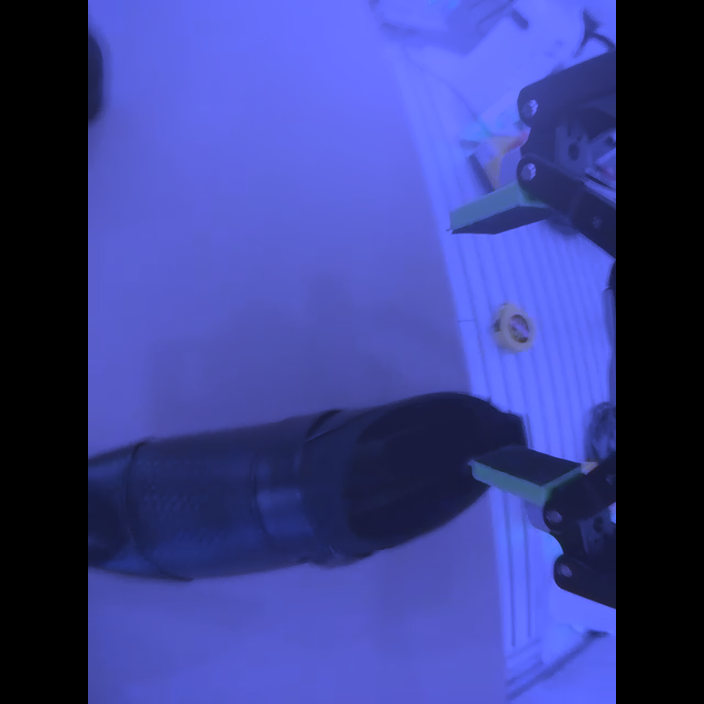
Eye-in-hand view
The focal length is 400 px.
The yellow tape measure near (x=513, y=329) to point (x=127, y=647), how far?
Roughly 52.5 cm.
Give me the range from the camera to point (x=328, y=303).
Roughly 27.9 cm.
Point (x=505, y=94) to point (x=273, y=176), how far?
Roughly 47.6 cm.
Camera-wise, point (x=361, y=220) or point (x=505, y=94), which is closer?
Point (x=361, y=220).
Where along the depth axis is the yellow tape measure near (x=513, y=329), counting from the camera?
Roughly 49.7 cm.
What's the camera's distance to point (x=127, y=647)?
Roughly 17.3 cm.
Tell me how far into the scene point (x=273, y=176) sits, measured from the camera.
Roughly 28.5 cm.
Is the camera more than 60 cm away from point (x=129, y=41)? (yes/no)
No.
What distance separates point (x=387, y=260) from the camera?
Roughly 30.5 cm.
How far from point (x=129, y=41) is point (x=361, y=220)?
Roughly 30.9 cm.
